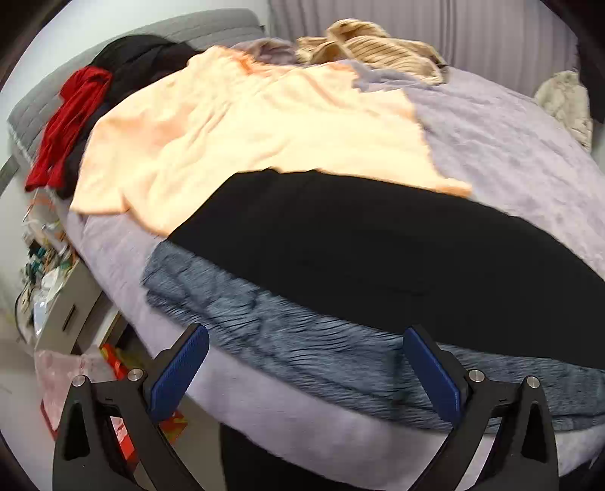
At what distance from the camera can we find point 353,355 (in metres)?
0.13

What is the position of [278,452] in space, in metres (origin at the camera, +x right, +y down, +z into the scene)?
(-0.018, 0.135, 0.119)

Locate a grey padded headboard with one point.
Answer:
[212,28]

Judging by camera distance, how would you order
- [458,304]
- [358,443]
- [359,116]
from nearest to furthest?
[358,443] < [458,304] < [359,116]

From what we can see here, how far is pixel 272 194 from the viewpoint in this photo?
0.21 meters

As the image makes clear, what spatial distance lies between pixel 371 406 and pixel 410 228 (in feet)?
0.45

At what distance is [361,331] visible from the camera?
13.4 cm

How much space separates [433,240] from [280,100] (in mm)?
403

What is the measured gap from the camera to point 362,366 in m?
0.13

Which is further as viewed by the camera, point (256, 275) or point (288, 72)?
point (288, 72)

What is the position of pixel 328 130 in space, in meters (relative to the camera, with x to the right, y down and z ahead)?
(0.038, -0.196, 0.322)

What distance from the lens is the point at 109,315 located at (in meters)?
0.62

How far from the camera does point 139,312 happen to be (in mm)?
181

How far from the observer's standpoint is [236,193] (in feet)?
0.74

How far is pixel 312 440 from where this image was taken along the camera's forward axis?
0.12 m

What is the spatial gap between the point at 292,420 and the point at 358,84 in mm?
665

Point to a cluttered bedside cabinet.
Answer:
[64,302]

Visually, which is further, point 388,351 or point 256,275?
point 256,275

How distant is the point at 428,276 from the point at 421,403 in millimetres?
89
